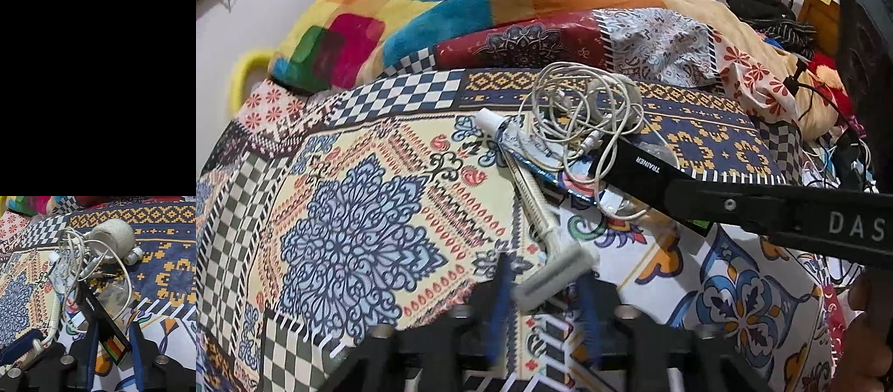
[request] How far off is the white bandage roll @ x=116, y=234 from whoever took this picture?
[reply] Approximately 0.133 metres.
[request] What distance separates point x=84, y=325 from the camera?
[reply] Approximately 0.147 metres.
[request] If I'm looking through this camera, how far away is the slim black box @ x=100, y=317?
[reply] Approximately 0.117 metres.
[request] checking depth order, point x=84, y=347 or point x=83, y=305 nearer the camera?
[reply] Point x=84, y=347.
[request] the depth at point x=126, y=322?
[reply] Approximately 0.136 metres.
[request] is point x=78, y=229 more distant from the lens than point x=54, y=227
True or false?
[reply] False.
